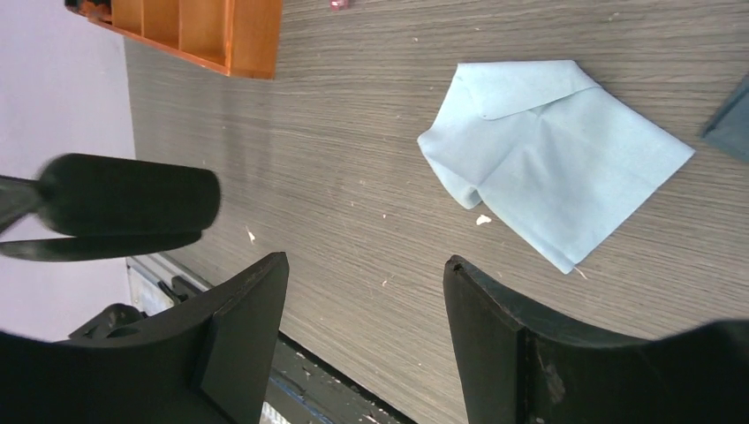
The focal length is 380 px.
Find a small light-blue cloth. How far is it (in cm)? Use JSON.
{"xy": [539, 147], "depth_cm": 21.8}
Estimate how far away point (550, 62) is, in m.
0.206
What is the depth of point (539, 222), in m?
0.220
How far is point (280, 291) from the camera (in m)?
0.142
